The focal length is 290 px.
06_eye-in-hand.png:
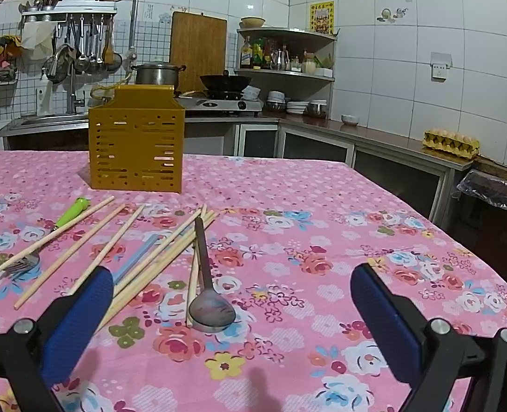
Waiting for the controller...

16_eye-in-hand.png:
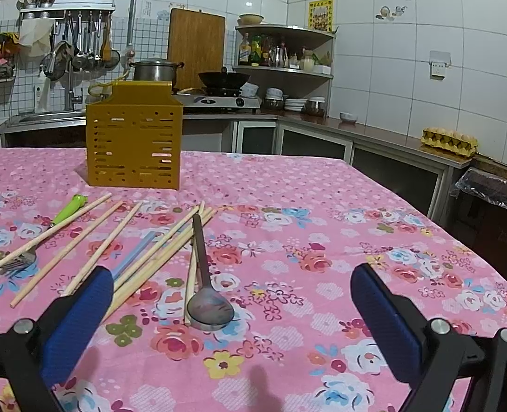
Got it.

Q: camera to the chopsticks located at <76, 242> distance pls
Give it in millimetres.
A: 261
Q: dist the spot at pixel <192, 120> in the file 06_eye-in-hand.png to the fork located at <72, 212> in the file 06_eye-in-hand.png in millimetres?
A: 1103
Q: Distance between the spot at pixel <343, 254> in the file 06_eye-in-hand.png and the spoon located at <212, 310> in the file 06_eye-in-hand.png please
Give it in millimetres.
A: 177
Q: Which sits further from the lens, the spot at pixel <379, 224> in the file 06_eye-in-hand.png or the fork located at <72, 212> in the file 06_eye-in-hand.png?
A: spot at pixel <379, 224> in the file 06_eye-in-hand.png
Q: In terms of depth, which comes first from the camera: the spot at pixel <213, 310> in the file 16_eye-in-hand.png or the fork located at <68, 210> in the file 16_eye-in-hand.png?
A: spot at pixel <213, 310> in the file 16_eye-in-hand.png
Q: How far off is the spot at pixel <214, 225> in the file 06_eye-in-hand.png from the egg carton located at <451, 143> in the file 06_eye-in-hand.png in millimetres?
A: 1332
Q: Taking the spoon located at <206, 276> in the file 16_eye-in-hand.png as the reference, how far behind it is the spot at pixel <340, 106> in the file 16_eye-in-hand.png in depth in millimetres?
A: 1694
